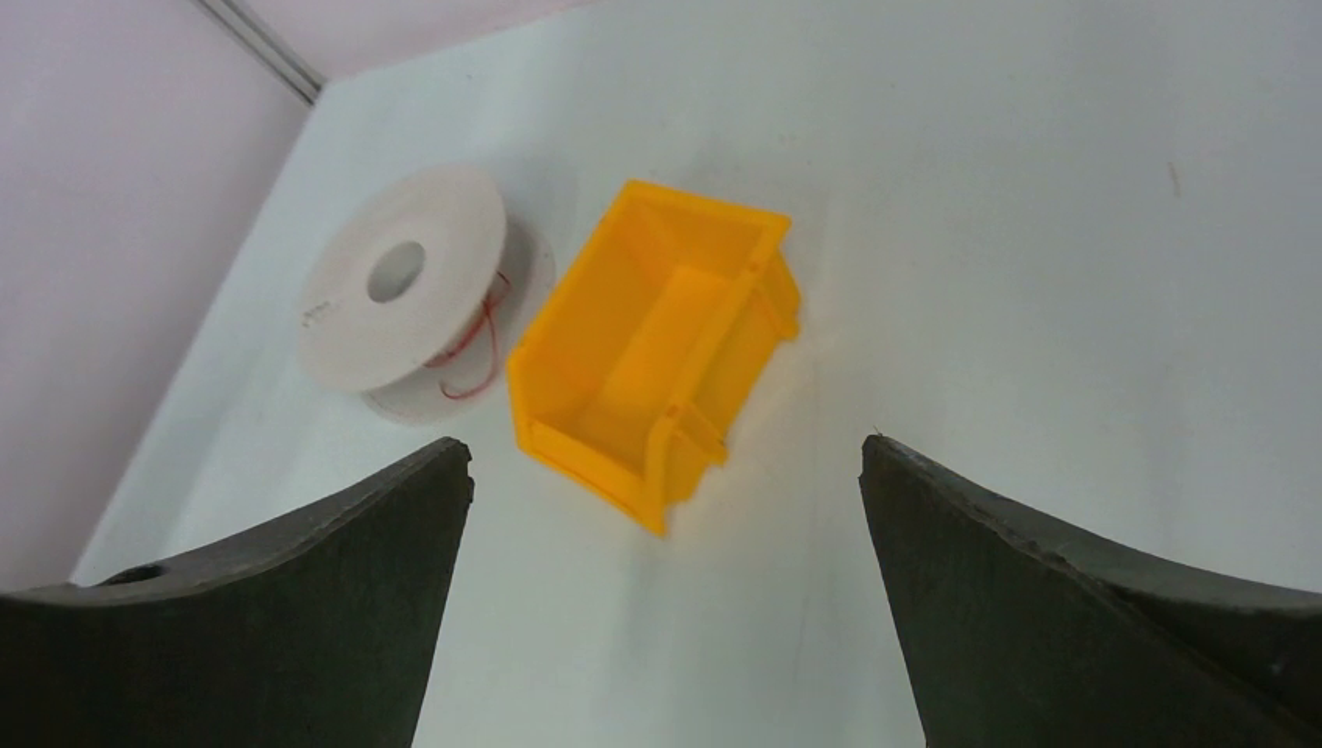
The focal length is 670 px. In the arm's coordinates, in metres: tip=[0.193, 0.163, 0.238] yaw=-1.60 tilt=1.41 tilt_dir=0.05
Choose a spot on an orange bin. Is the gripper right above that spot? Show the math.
Orange bin: at (663, 323)
Spot straight below the gripper: (866, 612)
Offset right in the image ≈ -0.107 m
Offset up in the image ≈ 0.195 m
Image right, in the arm's axes = (cos(yaw), sin(yaw)) = (cos(-1.60), sin(-1.60)) = (-0.029, -1.000)
Image up, in the arm's axes = (-sin(yaw), cos(yaw)) = (1.000, -0.029)
Move = offset right × image right + offset up × image up = -0.107 × (-0.029, -1.000) + 0.195 × (1.000, -0.029) = (0.198, 0.101) m
New position = tip + move = (0.193, 0.163) + (0.198, 0.101) = (0.391, 0.264) m
Distance to move = √(0.198² + 0.101²) = 0.222 m
Lined up (within 0.02 m)? 0.222 ≥ 0.02, so no
